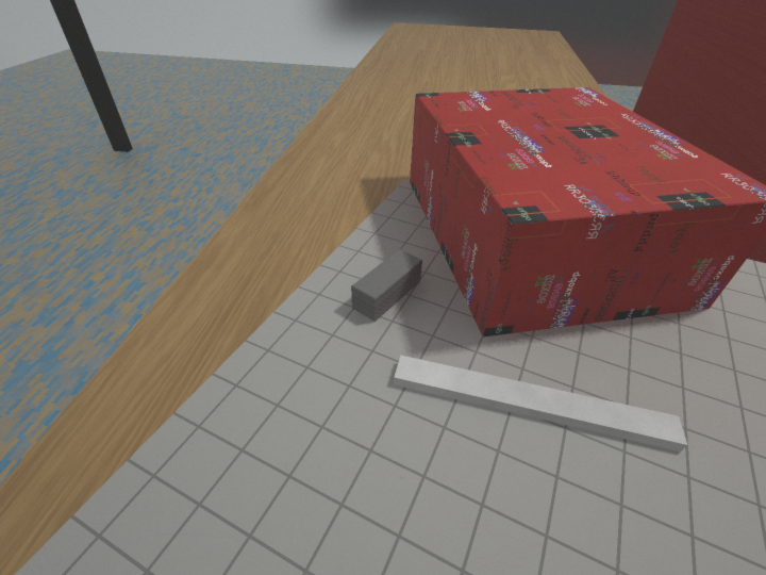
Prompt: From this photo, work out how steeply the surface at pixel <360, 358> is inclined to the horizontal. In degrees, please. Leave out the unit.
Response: 0

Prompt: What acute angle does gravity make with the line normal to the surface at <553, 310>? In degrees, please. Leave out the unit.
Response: 90

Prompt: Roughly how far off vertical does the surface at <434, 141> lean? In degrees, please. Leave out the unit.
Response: 0

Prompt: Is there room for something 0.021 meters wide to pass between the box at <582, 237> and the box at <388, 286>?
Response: Yep.

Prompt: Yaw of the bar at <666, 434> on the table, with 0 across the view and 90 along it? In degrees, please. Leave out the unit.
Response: 15

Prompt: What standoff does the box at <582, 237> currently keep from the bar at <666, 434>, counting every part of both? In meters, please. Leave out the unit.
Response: 0.041

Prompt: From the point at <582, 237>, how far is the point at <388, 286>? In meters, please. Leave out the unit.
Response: 0.141

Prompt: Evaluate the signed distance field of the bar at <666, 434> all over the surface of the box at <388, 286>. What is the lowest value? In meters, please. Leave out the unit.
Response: 0.044

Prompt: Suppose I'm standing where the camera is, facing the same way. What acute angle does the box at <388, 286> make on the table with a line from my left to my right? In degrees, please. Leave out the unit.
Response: 52

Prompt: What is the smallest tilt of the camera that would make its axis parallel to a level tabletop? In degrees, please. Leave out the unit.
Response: 41

